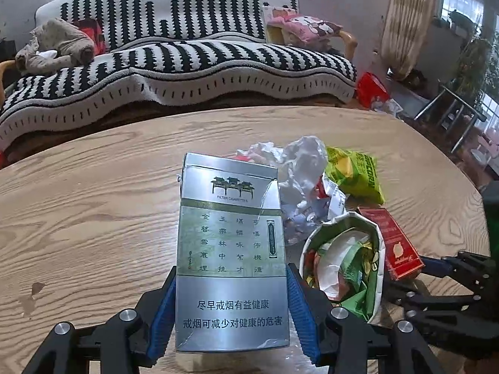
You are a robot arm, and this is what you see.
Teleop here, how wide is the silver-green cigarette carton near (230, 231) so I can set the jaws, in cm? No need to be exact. Somewhere near 5 cm.
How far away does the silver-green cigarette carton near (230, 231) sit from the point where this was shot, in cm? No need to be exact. Approximately 11 cm.
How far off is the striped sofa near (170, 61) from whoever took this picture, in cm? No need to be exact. I'd estimate 66 cm.
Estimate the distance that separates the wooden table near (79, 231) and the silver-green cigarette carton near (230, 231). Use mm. Just about 191 mm.
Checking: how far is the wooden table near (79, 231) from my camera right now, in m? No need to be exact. It's roughly 0.21 m from the lens.
